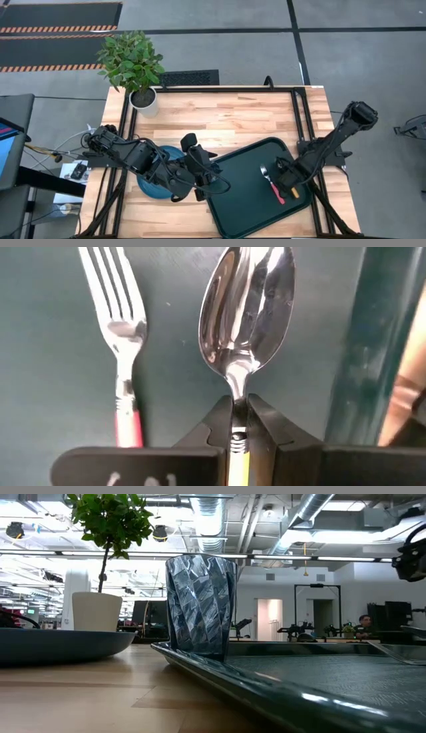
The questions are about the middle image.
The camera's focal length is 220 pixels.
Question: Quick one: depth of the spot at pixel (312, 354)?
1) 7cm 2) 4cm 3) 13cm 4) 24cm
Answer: 3)

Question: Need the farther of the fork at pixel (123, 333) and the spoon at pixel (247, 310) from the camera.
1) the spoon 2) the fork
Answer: 2)

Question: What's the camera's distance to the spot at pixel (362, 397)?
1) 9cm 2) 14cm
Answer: 2)

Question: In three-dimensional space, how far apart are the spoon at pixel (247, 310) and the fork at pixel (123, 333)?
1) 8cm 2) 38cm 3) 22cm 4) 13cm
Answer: 1)

